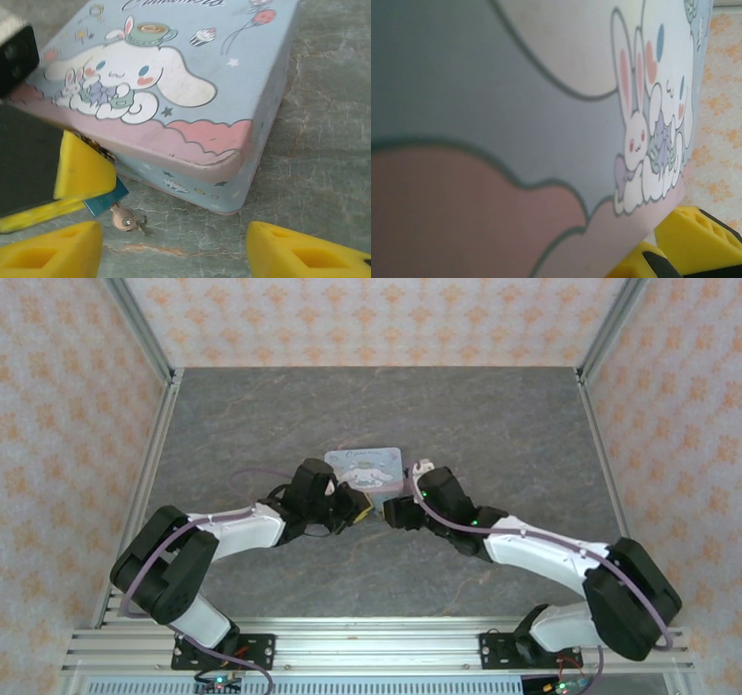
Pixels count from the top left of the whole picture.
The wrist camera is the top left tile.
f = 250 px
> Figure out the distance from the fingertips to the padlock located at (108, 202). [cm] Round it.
6 cm
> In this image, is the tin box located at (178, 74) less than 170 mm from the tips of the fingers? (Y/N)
Y
